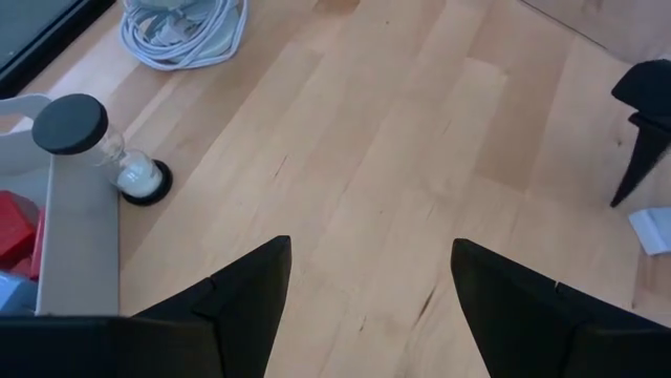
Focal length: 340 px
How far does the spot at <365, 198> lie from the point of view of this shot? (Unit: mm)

300mm.

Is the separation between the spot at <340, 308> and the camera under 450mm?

yes

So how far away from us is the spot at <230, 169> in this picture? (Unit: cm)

Somewhere near 31.9cm.

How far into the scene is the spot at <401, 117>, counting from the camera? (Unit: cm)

I'd say 33.2cm.

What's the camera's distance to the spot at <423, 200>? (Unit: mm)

About 296mm.

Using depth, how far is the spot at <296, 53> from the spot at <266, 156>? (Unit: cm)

Approximately 13.3cm.

